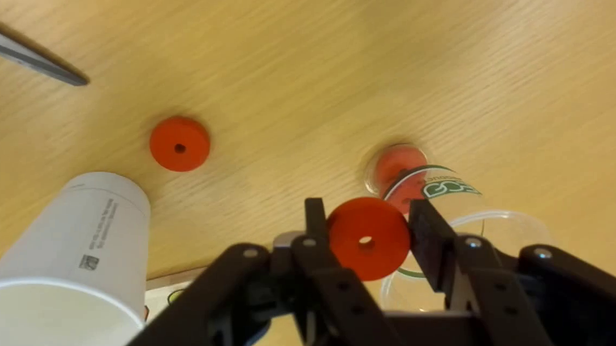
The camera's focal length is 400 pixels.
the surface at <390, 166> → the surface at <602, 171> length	19.9 centimeters.
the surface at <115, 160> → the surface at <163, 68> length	7.4 centimeters.
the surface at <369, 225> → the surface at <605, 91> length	24.6 centimeters.
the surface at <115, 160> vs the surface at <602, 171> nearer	The surface at <115, 160>.
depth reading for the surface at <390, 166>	27.7 centimeters.
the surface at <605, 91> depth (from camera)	29.5 centimeters.
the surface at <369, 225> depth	16.3 centimeters.
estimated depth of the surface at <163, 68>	23.1 centimeters.
